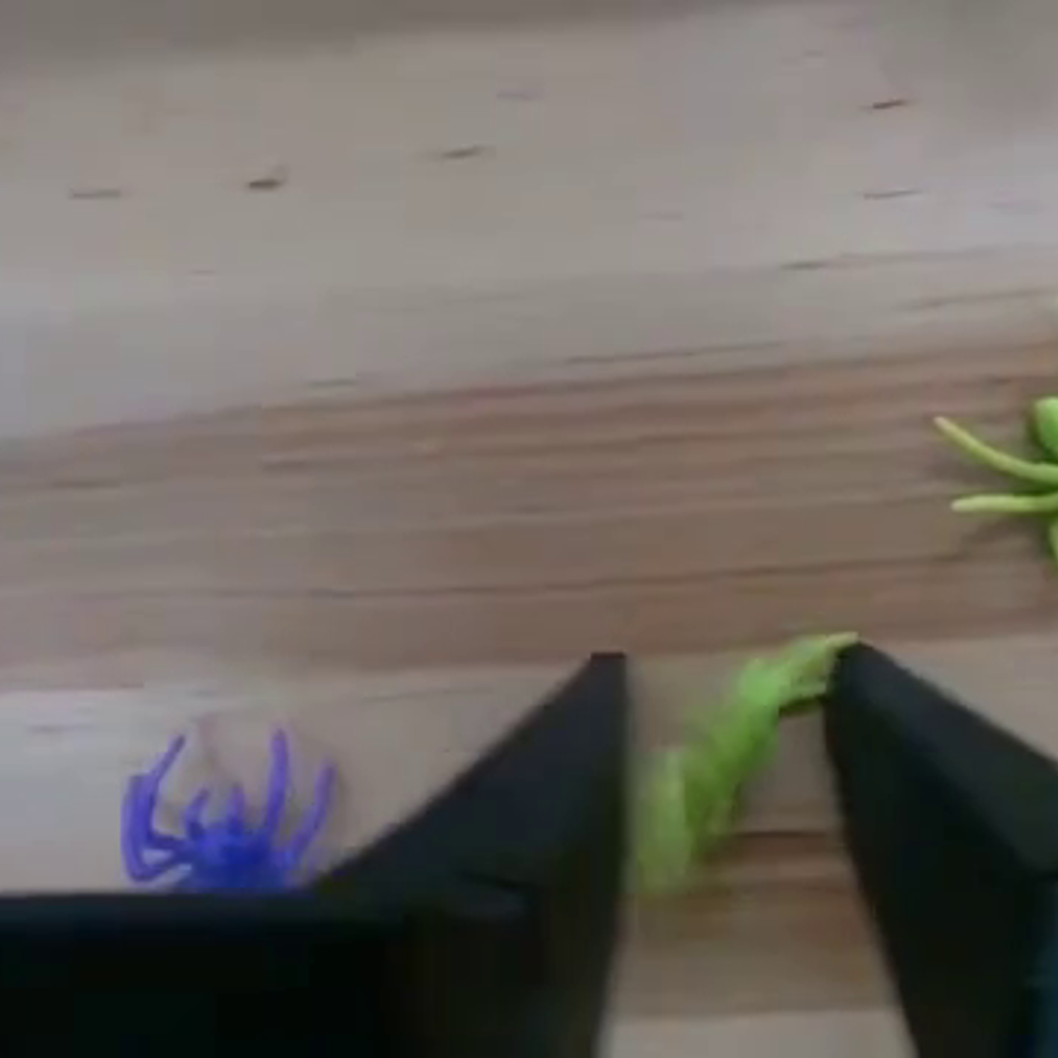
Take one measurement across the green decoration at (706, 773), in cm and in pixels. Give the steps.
Real size ≈ 3.4 cm
Edges: (634, 879), (796, 641)
Size in pixels = √((796 - 634)² + (879 - 641)²) = 288 px
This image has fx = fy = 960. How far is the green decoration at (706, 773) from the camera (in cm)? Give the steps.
Depth = focal length · real size / size in pixels = 960 · 3.4 / 288 = 11.3 cm
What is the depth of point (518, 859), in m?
0.061
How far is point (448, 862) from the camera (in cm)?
6.1
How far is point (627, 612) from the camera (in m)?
0.109
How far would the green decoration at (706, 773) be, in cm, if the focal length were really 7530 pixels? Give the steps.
Depth = focal length · real size / size in pixels = 7530 · 3.4 / 288 = 88.9 cm
